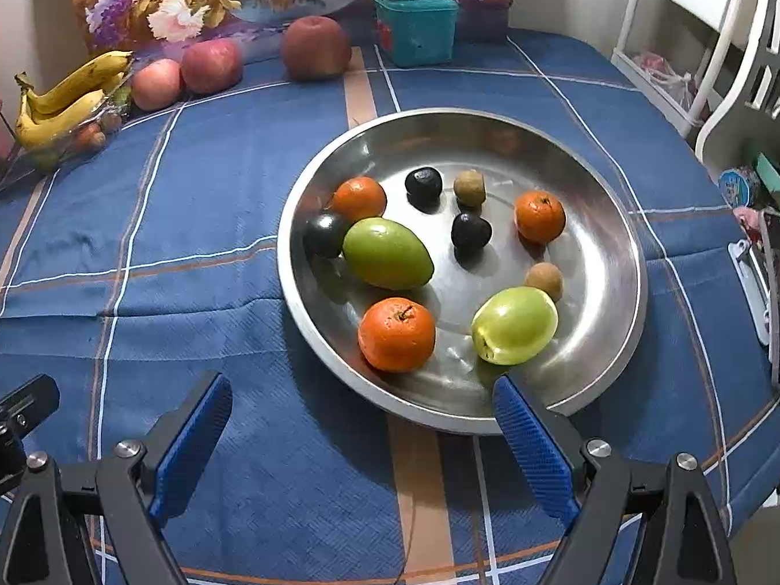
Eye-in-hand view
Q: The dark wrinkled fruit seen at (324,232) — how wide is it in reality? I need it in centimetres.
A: 2.3 centimeters
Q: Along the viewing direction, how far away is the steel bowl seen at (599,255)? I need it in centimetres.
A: 20.2 centimeters
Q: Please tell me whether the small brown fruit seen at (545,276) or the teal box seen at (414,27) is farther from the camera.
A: the teal box
